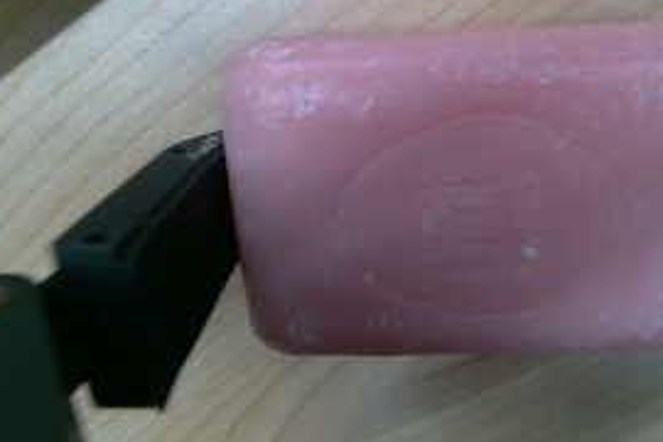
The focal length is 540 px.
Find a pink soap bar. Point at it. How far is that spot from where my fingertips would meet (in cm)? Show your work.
Where the fingertips would meet: pixel (458, 185), depth ≈ 11.4 cm
Pink soap bar: pixel (480, 175), depth ≈ 6.9 cm
Forward = object depth − fingertip depth = 6.9 − 11.4 = -4.5 cm
Right of the fingertips ≈ -0.1 cm
Down from the fingertips ≈ -0.4 cm
Distance = √(forward² + right² + down²) = √((-4.5)² + (-0.1)² + (-0.4)²) = 4.5 cm
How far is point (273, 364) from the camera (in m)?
0.12
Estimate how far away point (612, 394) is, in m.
0.12
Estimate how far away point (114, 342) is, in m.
0.06
